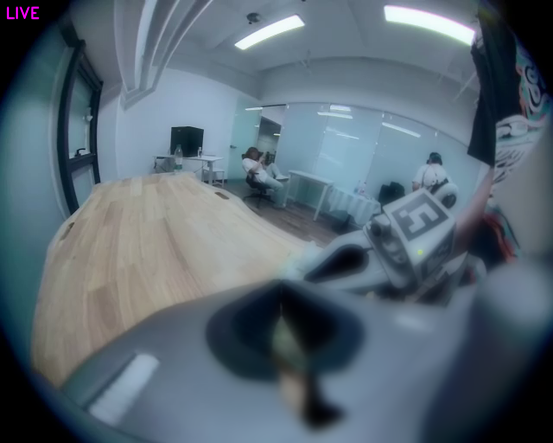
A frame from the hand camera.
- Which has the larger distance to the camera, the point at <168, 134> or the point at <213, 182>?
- the point at <213, 182>
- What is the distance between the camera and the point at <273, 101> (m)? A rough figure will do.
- ~2.9 meters
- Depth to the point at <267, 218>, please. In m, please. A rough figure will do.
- ~2.2 meters
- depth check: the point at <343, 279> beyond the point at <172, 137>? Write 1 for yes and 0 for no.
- 0
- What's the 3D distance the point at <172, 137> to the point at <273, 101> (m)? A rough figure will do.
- ~2.8 meters
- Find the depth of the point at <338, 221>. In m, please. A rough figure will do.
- ~2.6 meters
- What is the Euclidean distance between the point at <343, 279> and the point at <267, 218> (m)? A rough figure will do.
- ~2.1 meters
